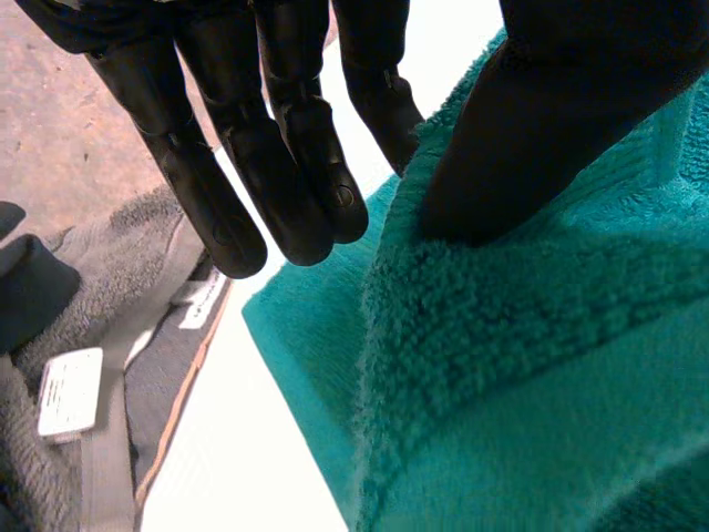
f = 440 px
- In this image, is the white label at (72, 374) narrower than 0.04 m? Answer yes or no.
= yes
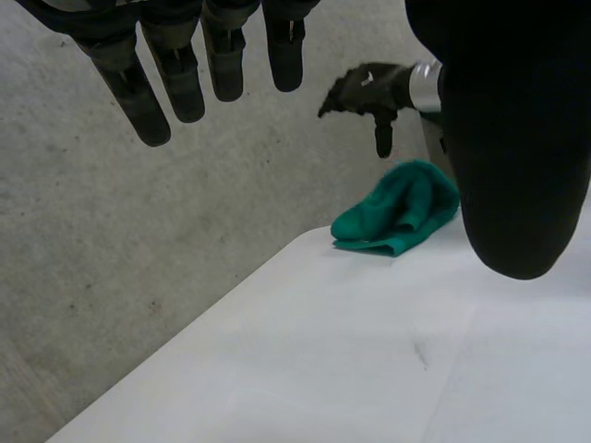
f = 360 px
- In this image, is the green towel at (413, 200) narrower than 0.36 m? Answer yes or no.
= yes
